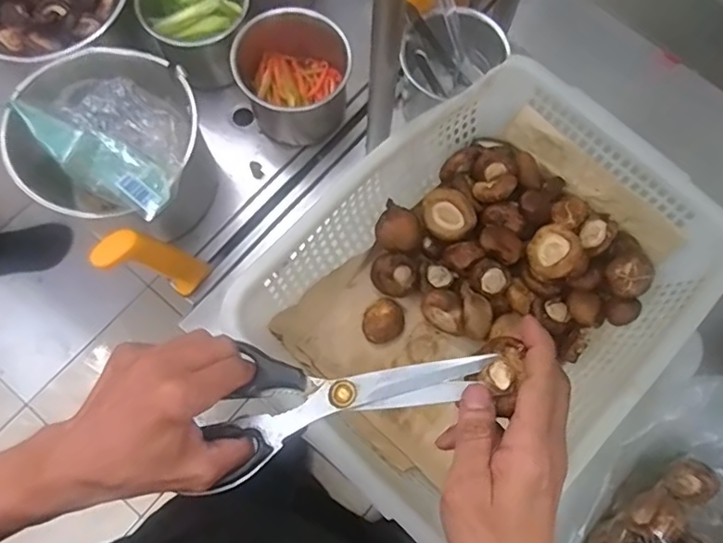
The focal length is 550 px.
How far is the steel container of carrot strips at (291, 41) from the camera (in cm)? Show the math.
Edge pixels: (291, 7), (292, 147)
Physical span ≈ 15.7 cm
Span in the image = √((292 - 291)² + (147 - 7)²) = 140 px
Depth = focal length · physical span / span in the image = 550 · 15.7 / 140 = 61.7 cm
